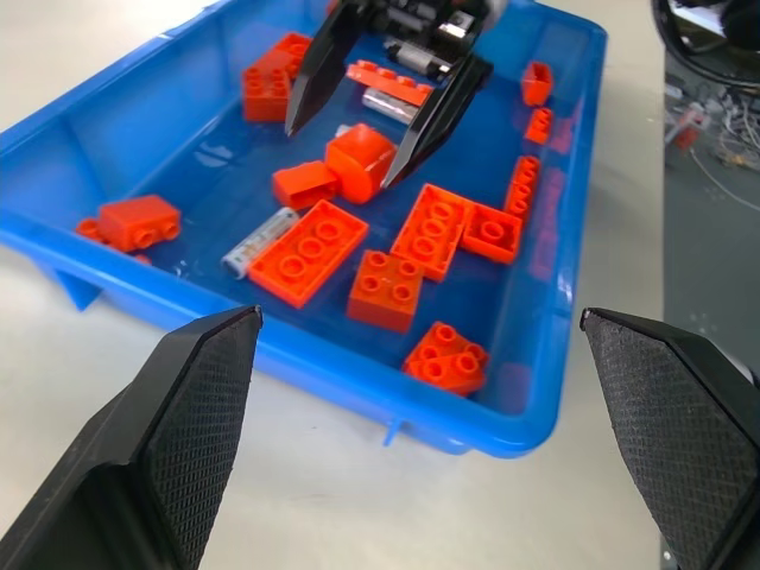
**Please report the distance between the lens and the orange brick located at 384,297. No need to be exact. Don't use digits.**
two hundred ten millimetres

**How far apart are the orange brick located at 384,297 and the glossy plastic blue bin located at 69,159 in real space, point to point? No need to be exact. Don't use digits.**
one hundred forty-nine millimetres

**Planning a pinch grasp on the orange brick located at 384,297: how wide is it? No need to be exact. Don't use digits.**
twenty-nine millimetres

